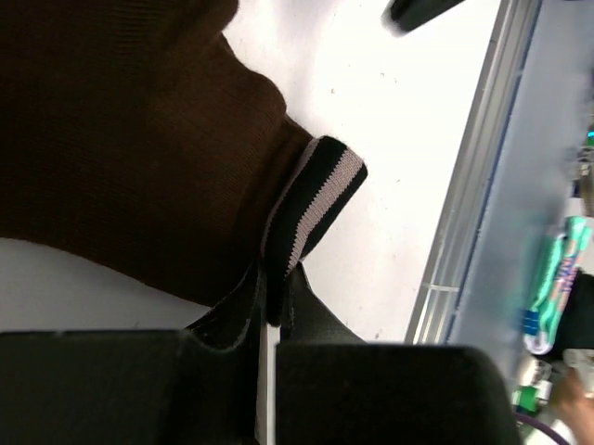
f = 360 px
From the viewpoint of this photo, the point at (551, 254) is 56 cm away.
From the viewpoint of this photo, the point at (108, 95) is 10 cm away.
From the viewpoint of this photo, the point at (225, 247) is 13 cm away.
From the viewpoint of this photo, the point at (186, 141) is 11 cm away.
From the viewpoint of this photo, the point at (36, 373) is 3 cm away.
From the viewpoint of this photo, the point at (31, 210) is 9 cm away.
